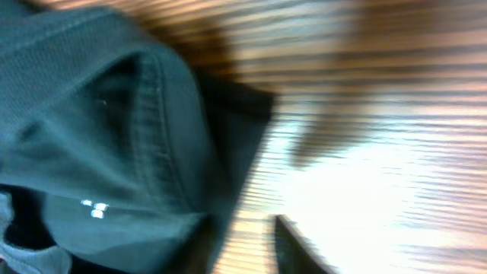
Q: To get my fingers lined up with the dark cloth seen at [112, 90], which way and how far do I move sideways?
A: It's 5.0cm to the left.
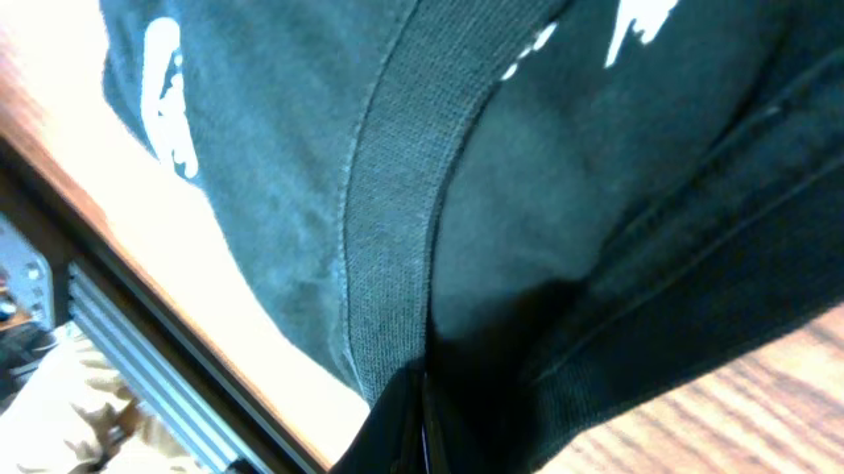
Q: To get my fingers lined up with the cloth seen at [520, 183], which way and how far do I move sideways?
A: It's 2.1cm to the right.
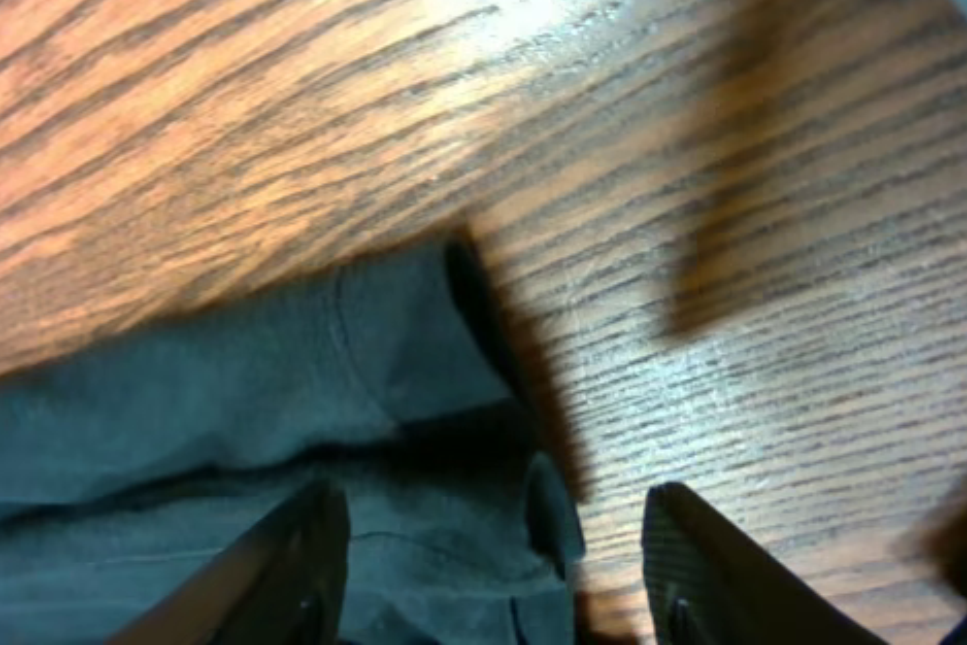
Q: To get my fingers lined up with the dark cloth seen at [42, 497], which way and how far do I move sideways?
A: It's 10.9cm to the left.
